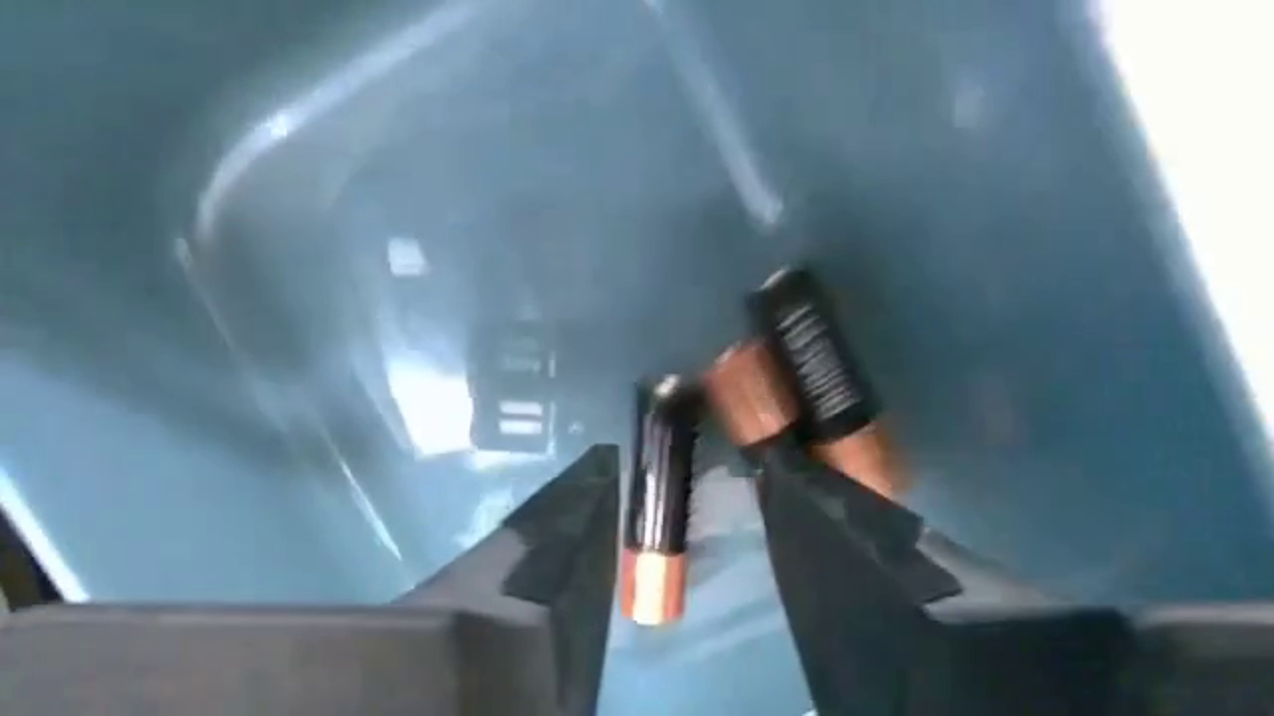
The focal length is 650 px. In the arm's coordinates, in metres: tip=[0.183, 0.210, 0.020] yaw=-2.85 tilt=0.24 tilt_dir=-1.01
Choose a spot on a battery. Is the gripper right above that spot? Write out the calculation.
Battery: at (657, 500)
Going straight down, the gripper lands at: (698, 446)
Gap right in the image ≈ -0.008 m
Gap up in the image ≈ -0.010 m
Image right, in the arm's axes = (cos(yaw), sin(yaw)) = (cos(-2.85), sin(-2.85)) = (-0.958, -0.287)
Image up, in the arm's axes = (-sin(yaw), cos(yaw)) = (0.287, -0.958)
Move = gap right * image right + gap up * image up = -0.008 * (-0.958, -0.287) + (-0.010) * (0.287, -0.958) = (0.005, 0.012) m
Target = tip + move = (0.183, 0.210) + (0.005, 0.012) = (0.188, 0.222) m
Distance to move = sqrt(0.005^2 + 0.012^2) = 0.013 m
Lined up (within 0.02 m)? 0.013 < 0.02, so yes
